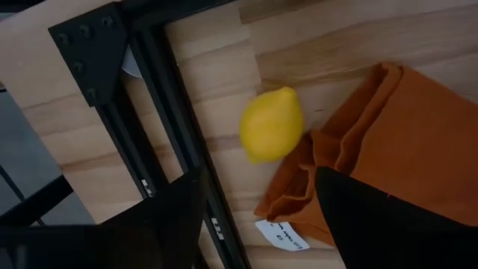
Leave the rightmost of the two items and take the other. Which one gets taken, the smooth oval lemon at pixel (270, 124) or the metal rail at pixel (175, 127)? The metal rail
To carry something from the smooth oval lemon at pixel (270, 124) over to the metal rail at pixel (175, 127), which direction in the camera image does the arm travel, right or left? Left
Bucketing x into two bins where bin 0 is the left half, which does the part of the folded cloth at pixel (388, 142) fall in, column 1 or column 0? Column 1
